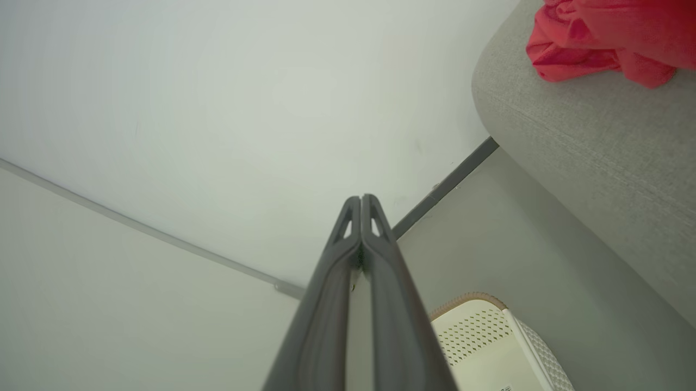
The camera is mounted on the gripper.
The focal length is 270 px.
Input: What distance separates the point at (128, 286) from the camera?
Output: 81.3 cm
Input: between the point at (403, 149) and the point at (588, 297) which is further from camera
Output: the point at (403, 149)
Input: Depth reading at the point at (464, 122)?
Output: 75.0 cm
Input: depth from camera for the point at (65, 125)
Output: 71.6 cm
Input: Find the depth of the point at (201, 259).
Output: 102.1 cm
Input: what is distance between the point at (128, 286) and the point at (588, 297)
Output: 116.2 cm
